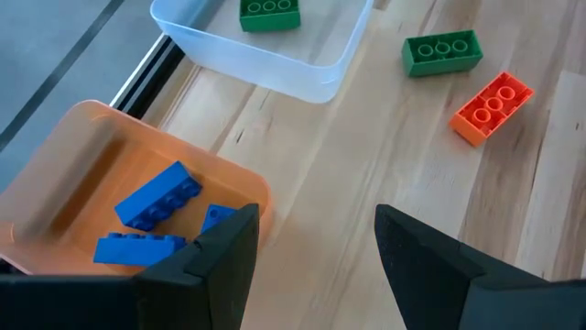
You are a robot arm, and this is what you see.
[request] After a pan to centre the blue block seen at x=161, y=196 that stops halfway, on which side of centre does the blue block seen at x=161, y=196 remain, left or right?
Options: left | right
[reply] left
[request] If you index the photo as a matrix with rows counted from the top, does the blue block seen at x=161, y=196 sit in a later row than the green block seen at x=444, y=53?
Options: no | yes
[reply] yes
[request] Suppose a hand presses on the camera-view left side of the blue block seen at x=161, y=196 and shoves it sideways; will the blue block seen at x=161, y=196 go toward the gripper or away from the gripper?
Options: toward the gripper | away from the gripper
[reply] toward the gripper
